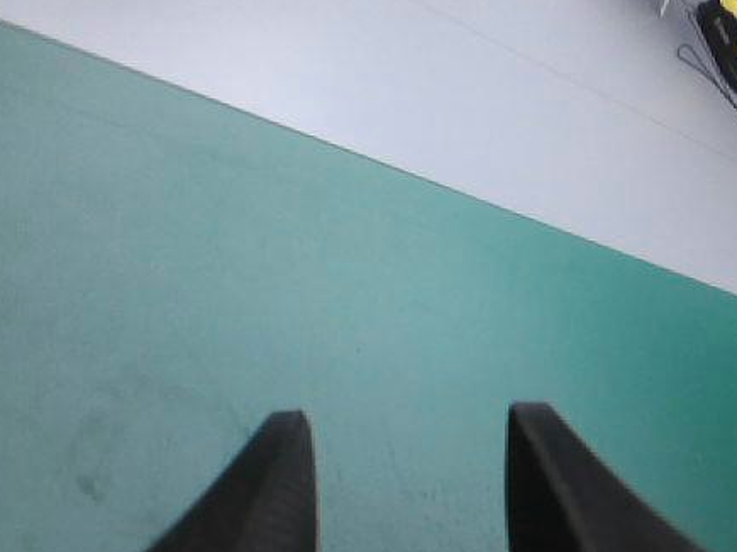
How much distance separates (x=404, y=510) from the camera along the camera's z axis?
50.5 cm

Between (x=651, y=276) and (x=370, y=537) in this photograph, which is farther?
(x=651, y=276)

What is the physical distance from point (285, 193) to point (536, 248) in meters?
0.263

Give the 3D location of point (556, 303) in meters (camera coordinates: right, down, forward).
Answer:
(0.162, 0.024, 0.715)

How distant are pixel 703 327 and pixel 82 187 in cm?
63.6

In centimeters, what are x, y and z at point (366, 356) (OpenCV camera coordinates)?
(-0.1, 5.3, 55.0)

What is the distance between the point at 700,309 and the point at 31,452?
27.23 inches

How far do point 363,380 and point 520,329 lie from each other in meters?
0.179

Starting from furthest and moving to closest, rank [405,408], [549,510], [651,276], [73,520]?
[651,276]
[405,408]
[73,520]
[549,510]

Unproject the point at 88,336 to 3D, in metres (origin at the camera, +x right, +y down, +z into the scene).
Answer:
(-0.144, 0.031, 0.443)

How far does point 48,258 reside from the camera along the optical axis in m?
0.452

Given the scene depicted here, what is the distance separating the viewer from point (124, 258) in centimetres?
48.0

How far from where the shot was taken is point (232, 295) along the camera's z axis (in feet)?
1.678

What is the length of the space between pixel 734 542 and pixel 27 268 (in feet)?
1.902

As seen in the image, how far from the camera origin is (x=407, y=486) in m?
0.515

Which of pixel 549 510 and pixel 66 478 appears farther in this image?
pixel 66 478

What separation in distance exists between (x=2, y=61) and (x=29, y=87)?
0.021m

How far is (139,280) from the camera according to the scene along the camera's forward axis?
0.478 meters

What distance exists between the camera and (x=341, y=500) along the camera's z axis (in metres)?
0.482

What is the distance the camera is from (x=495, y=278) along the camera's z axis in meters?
0.682

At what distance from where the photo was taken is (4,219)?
449 mm

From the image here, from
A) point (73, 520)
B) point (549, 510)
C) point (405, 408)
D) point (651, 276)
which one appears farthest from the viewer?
point (651, 276)

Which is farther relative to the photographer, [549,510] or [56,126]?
[56,126]
